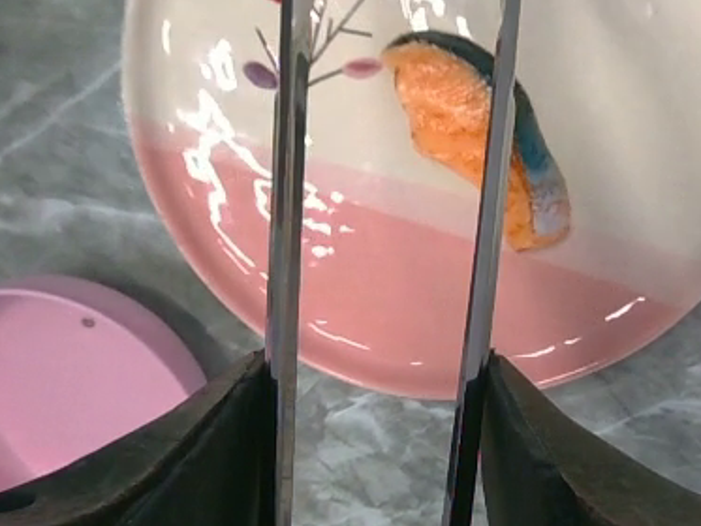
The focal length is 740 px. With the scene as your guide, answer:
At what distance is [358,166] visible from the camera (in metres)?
0.24

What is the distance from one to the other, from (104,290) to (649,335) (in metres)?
0.18

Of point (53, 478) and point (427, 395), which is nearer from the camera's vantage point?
point (53, 478)

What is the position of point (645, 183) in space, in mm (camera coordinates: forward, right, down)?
(225, 92, -25)

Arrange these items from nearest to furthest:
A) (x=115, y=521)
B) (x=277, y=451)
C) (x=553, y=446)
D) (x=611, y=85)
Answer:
(x=115, y=521) < (x=553, y=446) < (x=277, y=451) < (x=611, y=85)

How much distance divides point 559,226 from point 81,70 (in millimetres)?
174

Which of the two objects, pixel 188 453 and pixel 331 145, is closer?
pixel 188 453

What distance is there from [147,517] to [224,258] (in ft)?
0.61

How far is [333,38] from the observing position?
0.781 ft

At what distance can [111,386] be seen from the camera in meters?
0.28

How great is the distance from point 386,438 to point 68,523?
8.40 inches

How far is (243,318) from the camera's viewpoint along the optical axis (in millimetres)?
258

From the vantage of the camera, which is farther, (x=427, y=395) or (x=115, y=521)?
(x=427, y=395)

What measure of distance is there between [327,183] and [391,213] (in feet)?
0.08

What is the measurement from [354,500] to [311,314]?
77 mm

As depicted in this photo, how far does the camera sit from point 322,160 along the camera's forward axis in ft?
0.81

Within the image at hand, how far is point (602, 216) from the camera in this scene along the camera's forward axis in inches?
9.06

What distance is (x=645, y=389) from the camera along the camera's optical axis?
0.812 ft

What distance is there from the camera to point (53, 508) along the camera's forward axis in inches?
2.93

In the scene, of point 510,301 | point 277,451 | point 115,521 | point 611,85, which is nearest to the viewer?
point 115,521

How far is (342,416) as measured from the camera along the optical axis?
27.4 centimetres

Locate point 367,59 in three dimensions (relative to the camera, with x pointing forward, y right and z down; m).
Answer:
(0.237, 0.006, -0.065)

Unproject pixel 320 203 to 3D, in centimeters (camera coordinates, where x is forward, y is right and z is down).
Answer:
(25.0, -1.0, -2.0)
